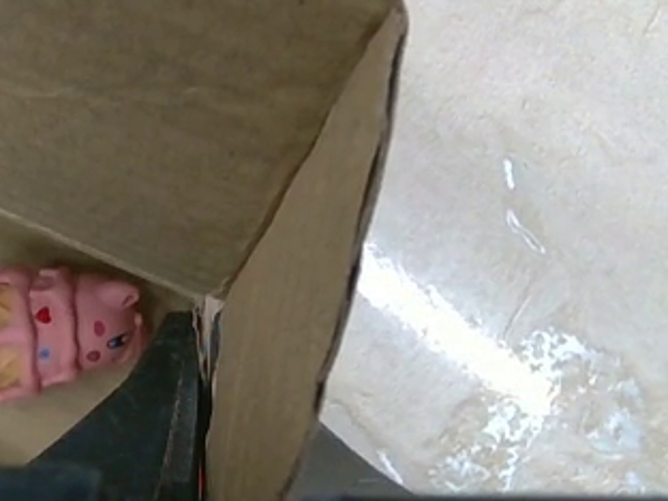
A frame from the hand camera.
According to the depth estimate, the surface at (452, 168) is 273 mm from the camera.
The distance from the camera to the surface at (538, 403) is 276 mm.
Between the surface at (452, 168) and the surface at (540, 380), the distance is 72 mm.
